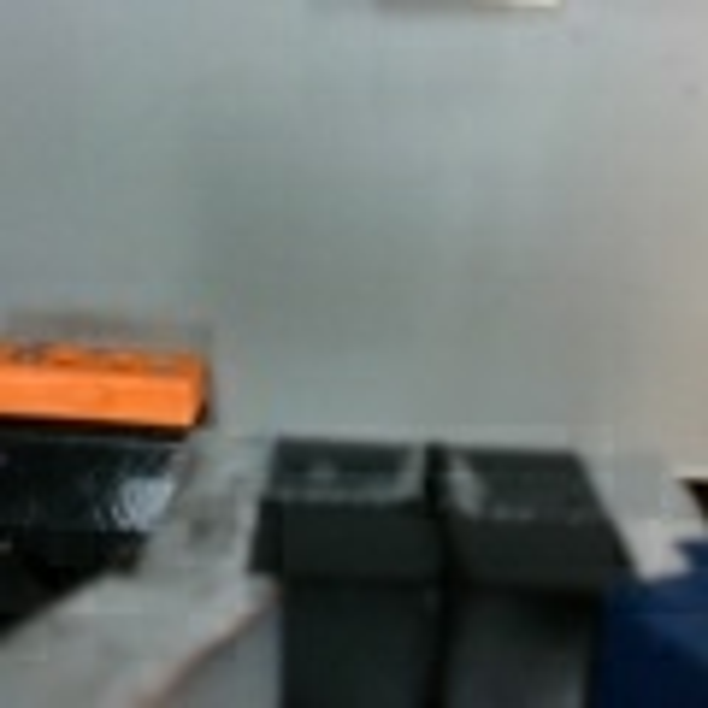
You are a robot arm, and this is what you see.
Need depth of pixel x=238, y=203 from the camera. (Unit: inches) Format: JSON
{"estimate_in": 9.2}
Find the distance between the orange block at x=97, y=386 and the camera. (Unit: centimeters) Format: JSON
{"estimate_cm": 24.4}
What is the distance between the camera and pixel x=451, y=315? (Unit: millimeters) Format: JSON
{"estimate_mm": 245}
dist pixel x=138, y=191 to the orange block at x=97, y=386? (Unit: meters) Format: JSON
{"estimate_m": 0.054}
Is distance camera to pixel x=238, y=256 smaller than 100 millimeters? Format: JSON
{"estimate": false}
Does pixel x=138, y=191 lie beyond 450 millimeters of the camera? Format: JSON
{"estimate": false}
